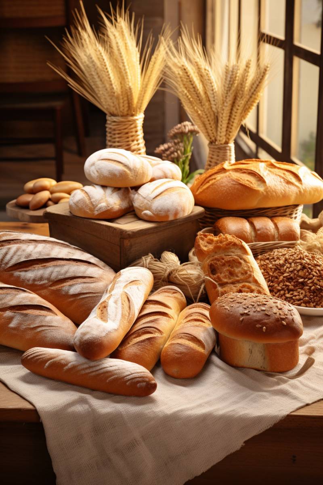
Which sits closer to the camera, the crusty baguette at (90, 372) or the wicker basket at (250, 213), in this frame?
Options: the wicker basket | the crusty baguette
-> the crusty baguette
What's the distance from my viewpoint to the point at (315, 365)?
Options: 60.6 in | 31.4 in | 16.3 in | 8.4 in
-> 60.6 in
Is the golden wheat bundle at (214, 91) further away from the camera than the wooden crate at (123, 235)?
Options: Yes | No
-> Yes
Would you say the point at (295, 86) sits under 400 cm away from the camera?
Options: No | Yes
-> Yes
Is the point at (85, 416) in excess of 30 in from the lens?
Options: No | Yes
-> Yes
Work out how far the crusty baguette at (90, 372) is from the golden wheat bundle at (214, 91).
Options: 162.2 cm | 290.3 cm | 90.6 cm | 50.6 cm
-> 90.6 cm
